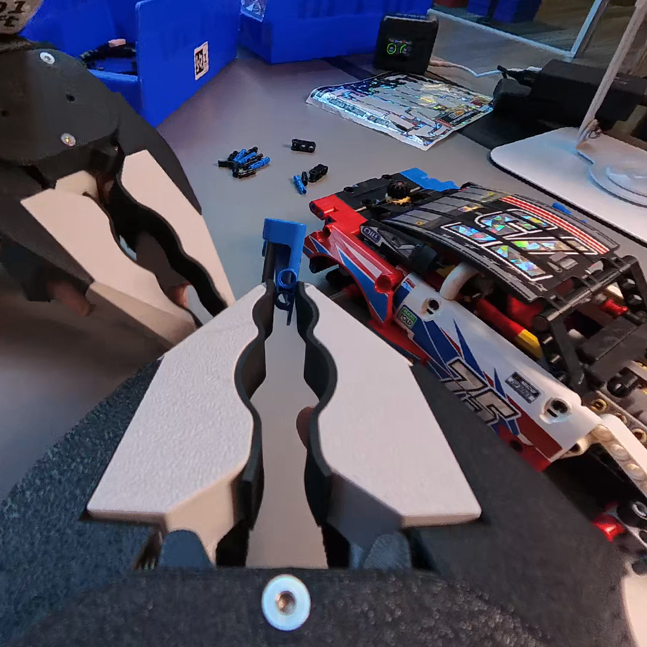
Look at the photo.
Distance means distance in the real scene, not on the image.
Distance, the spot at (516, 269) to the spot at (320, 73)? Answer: ~49.5 centimeters
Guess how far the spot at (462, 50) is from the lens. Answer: ~331.8 centimeters
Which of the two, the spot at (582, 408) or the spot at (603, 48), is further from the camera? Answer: The spot at (603, 48)
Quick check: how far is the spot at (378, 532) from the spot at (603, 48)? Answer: ~472.7 centimeters
